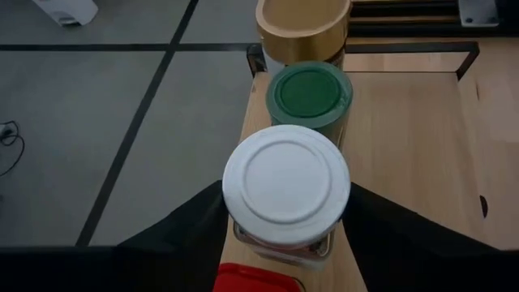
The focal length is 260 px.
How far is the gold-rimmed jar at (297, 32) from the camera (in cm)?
17.0
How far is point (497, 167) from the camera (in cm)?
33.9
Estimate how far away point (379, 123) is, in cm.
23.6
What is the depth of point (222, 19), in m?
1.841
